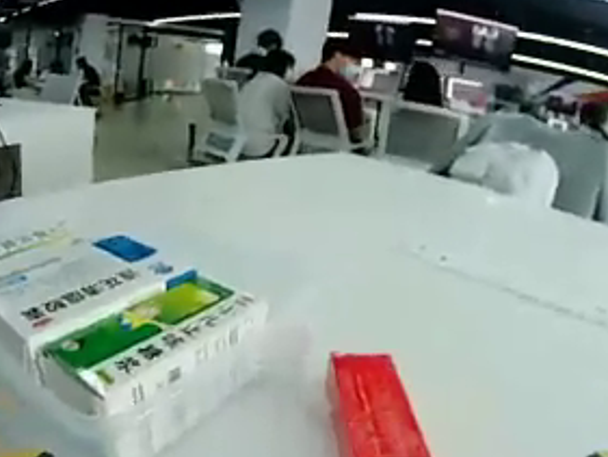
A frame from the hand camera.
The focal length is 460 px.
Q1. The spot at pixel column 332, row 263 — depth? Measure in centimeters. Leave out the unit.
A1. 48.7

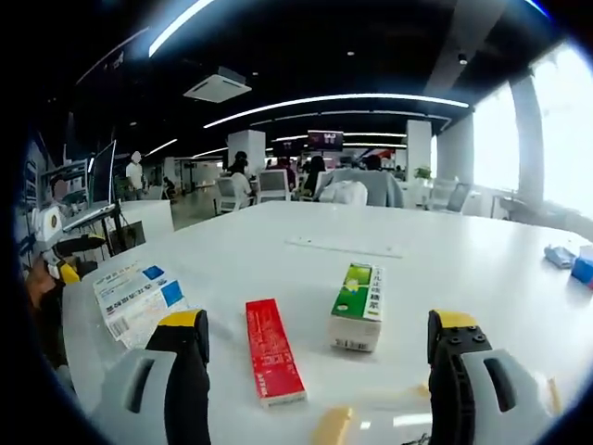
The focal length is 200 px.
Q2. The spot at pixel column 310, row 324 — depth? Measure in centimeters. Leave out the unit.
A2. 23.0

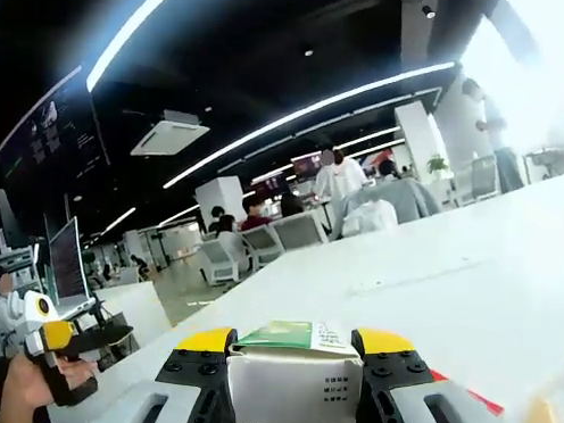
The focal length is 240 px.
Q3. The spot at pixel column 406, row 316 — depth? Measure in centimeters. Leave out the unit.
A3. 30.9

